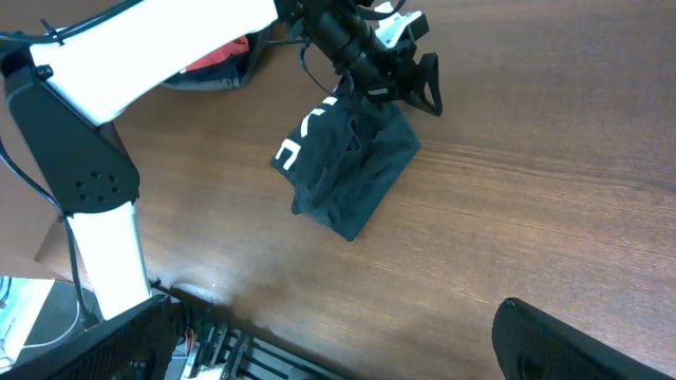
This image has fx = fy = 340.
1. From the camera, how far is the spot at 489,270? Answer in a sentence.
The picture puts the spot at 489,270 at a depth of 43.8cm.
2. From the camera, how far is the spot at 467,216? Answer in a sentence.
The picture puts the spot at 467,216 at a depth of 47.3cm.
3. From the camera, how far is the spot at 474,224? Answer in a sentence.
The picture puts the spot at 474,224 at a depth of 46.5cm.
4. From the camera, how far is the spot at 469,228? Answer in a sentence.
The picture puts the spot at 469,228 at a depth of 46.7cm.
